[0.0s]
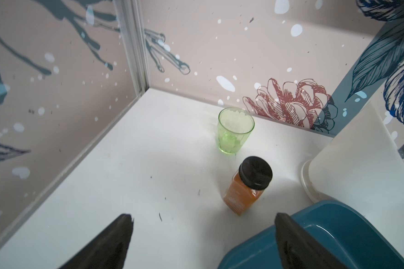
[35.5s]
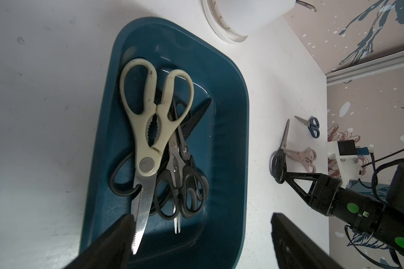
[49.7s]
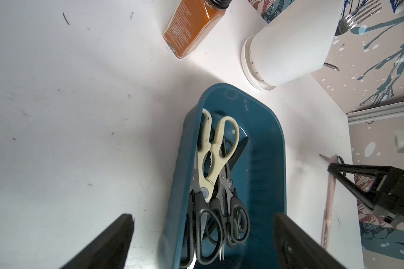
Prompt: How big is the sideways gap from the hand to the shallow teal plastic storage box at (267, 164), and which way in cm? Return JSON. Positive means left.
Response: {"left_cm": -10.5}

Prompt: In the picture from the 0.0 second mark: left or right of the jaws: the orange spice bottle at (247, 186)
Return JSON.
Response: {"estimate": "right"}

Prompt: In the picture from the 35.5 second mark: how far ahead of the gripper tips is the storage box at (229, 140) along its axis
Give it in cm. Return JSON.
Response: {"estimate_cm": 13.1}

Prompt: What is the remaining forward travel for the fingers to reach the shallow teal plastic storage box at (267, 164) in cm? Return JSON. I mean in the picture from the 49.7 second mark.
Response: {"estimate_cm": 14.3}

